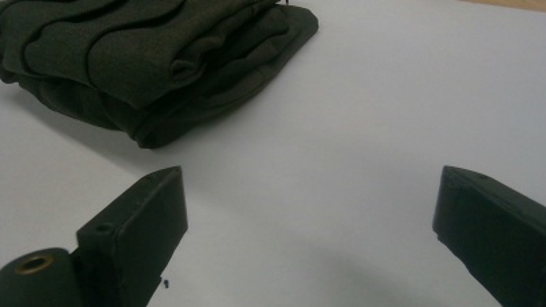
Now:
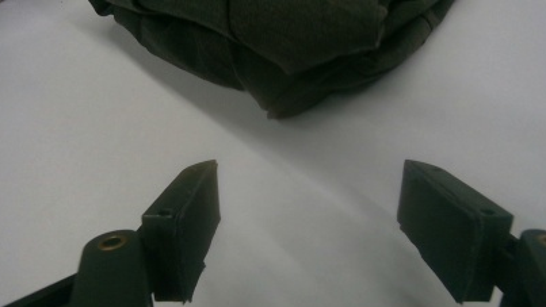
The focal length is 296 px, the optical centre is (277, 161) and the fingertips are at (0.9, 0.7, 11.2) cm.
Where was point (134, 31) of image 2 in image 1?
[35, 93]
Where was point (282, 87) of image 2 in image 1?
[139, 120]
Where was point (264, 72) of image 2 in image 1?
[128, 111]
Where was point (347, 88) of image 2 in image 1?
[198, 120]
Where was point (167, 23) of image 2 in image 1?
[58, 83]
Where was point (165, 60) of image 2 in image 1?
[62, 113]
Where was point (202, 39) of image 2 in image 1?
[84, 93]
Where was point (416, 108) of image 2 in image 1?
[262, 134]
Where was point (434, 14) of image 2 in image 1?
[269, 68]
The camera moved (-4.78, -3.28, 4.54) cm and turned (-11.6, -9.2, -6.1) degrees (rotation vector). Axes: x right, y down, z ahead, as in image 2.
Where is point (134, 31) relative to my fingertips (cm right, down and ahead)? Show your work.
In image 1: (35, 93)
Lens distortion: small, but there's too little parallax to triangulate reliably
Depth ≈ 18.4 cm
Right of the camera ≈ -9.0 cm
Down from the camera ≈ -8.2 cm
From the fingertips = (right, down, depth) − fingertips = (-9.0, -8.2, 18.4) − (0.9, 0.7, 11.2) = (-9.9, -8.9, 7.2) cm
Is that point where the fingertips would close? no
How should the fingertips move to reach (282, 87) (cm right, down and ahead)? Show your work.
In image 1: (139, 120)
Lens distortion: small
Without the rotation = (139, 120) rotated by (11.6, 9.2, 6.1) degrees = (196, 48)
Shift in x = 196 − 282 = -86 px
Pixels from centre = 196 − 277 = -81 px
Depth = (focal length × move right − pixels from centre × move ahead) / shift = (296 × (-4.78) − (-81) × 4.54) / (-86) = (-1414.88 − (-367.74)) / (-86) = -1047.14 / (-86) = 12.2 cm
Right of the camera = (x − centre x) × depth / focal length = (282 − 277) × 12.2 / 296 = 0.2 cm
Down from the camera = (y − centre y) × depth / focal length = (87 − 161) × 12.2 / 296 = -3.0 cm
From the fingertips = (right, down, depth) − fingertips = (0.2, -3.0, 12.2) − (0.9, 0.7, 11.2) = (-0.7, -3.7, 1.0) cm
Is that point where the fingertips would close? no
